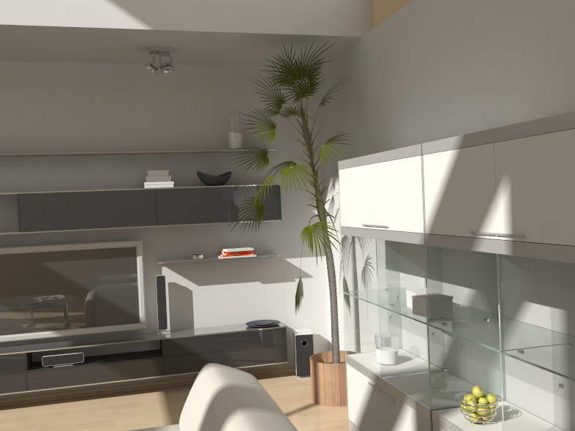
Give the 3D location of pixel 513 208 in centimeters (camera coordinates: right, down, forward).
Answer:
(82, -2, 232)

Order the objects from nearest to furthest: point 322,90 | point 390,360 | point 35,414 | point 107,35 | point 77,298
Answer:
1. point 390,360
2. point 107,35
3. point 35,414
4. point 77,298
5. point 322,90

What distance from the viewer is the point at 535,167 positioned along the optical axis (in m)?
2.18

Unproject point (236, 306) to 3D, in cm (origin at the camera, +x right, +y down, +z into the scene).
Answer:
(-44, 80, 567)

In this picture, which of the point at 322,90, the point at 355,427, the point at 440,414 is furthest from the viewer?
the point at 322,90

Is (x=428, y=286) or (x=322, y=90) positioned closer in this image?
(x=428, y=286)

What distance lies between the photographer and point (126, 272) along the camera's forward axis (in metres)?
5.35

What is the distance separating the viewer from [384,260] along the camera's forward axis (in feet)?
11.9

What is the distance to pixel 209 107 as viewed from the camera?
559cm

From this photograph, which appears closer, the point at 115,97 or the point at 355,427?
the point at 355,427

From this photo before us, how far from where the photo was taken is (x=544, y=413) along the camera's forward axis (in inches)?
97.8

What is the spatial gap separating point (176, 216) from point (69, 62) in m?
1.52

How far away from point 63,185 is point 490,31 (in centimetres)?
361

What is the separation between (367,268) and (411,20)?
62.4 inches

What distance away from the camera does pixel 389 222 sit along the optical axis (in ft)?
11.2

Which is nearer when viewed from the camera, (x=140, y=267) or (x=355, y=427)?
(x=355, y=427)

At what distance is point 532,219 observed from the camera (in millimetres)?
2206

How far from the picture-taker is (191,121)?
219 inches

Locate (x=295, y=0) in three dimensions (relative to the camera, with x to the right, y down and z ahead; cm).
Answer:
(6, -154, 463)

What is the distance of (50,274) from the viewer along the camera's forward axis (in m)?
5.21

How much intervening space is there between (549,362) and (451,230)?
2.37 feet

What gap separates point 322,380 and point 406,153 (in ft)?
7.28

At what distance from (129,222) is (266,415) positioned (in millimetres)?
3311
